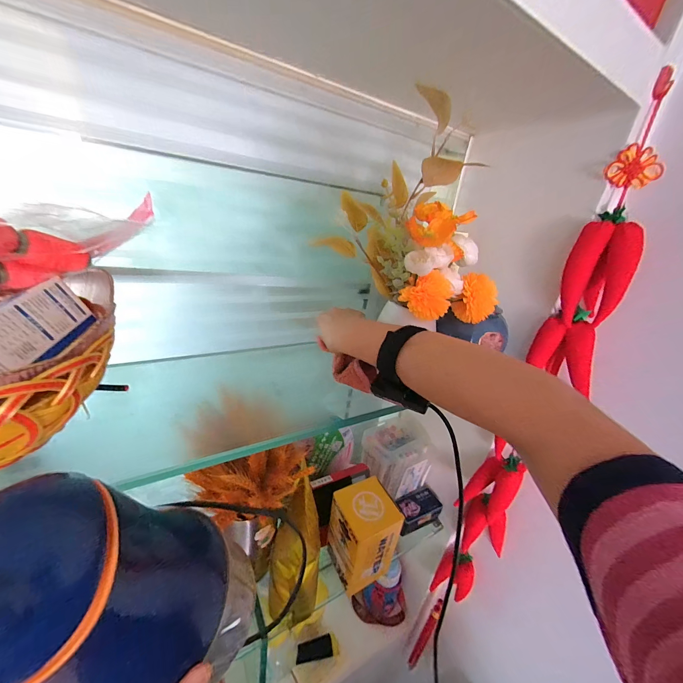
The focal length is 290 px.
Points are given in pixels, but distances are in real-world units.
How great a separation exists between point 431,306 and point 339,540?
447mm

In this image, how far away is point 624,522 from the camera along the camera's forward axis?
0.161 m

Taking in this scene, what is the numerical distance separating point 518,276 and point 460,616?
77.4cm

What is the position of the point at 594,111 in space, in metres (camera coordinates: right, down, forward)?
(0.321, -0.292, 0.371)

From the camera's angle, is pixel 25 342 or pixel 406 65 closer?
pixel 25 342

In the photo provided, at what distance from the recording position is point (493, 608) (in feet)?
2.049

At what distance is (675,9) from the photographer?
32.1 cm

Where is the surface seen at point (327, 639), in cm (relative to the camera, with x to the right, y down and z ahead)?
(-3.5, 73.6, 72.1)

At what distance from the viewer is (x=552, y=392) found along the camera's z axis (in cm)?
22.4

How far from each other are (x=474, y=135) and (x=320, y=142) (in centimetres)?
30.1

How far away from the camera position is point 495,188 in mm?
509

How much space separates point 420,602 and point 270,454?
69.9 centimetres

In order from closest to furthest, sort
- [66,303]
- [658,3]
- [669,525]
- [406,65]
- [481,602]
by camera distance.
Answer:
[669,525], [66,303], [658,3], [406,65], [481,602]

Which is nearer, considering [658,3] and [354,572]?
[658,3]

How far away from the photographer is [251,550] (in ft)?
1.559

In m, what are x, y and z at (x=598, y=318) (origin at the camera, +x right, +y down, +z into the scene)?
(0.370, -0.033, 0.420)

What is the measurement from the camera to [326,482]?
0.599 metres

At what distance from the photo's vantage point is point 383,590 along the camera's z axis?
78.9 cm

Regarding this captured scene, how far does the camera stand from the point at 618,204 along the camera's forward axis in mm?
391

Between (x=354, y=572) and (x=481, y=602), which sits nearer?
(x=354, y=572)

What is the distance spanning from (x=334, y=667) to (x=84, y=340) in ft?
3.093

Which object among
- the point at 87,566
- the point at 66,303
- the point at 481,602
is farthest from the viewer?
the point at 481,602

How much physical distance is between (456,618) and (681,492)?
30.92 inches
